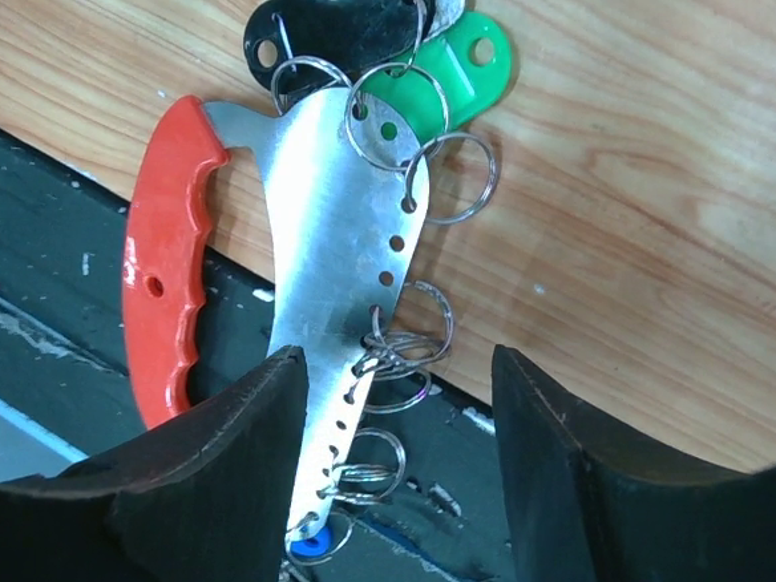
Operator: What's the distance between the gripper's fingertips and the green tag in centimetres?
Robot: 7.1
